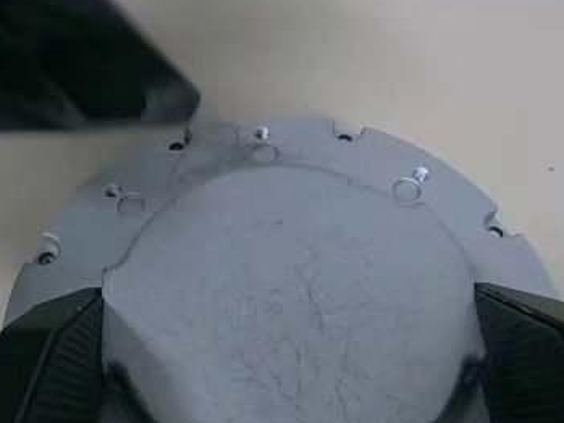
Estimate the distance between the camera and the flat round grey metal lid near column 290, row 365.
approx. 90 millimeters
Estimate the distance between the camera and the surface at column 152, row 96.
approx. 103 millimeters
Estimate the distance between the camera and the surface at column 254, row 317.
approx. 93 millimeters
